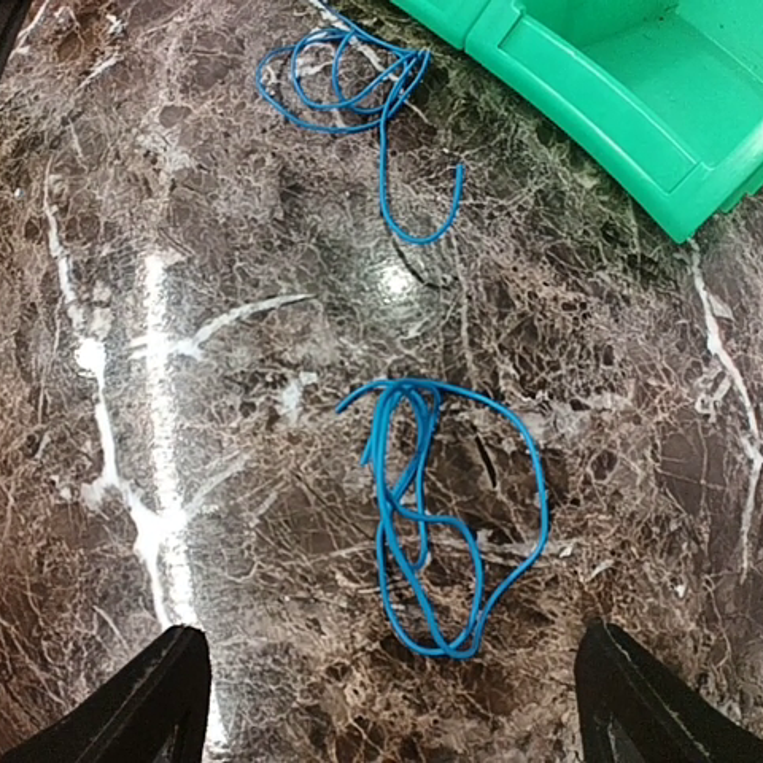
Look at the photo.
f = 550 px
Along where the gripper points, the separation between its tips and the three-compartment green bin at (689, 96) is two hundred one millimetres.
The gripper is lined up with the three-compartment green bin once it moves one hundred fifty millimetres right and one hundred twenty-three millimetres up.
